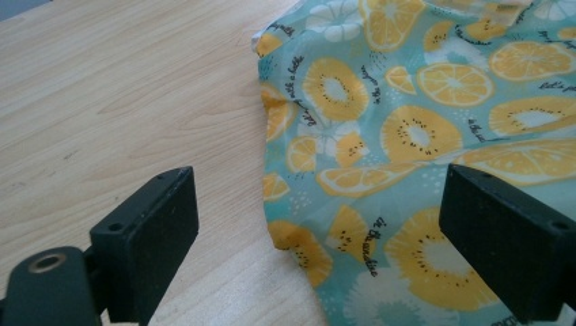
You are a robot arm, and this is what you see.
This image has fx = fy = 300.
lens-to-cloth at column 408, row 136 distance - 19.8 centimeters
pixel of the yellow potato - yellow potato not visible
